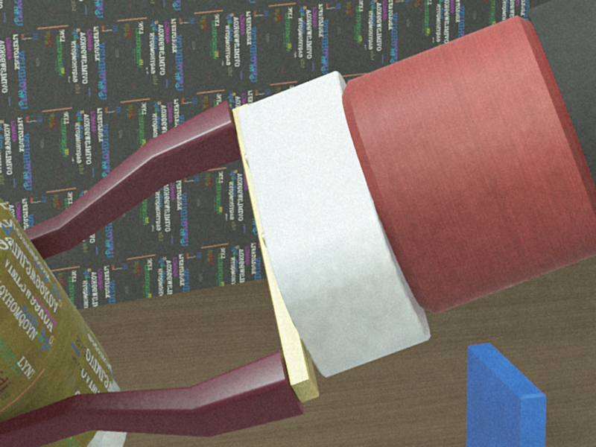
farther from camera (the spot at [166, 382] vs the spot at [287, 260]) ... The spot at [166, 382].
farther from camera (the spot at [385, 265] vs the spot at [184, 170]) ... The spot at [184, 170].
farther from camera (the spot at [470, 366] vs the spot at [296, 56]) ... The spot at [296, 56].
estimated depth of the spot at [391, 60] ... 13.3 feet.
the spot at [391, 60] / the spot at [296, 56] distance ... 0.7 feet.
